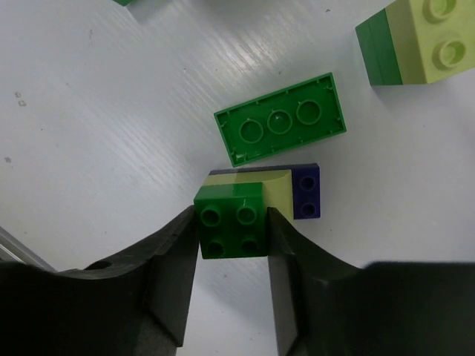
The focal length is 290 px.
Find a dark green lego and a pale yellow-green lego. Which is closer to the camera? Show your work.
Dark green lego: pixel (230, 209), depth ≈ 12.9 cm
Pale yellow-green lego: pixel (433, 31), depth ≈ 9.7 cm
Comparison: 9.7 < 12.9
Closer: pale yellow-green lego
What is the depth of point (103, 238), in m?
0.194
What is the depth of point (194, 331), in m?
0.213
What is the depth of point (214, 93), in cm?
16.2
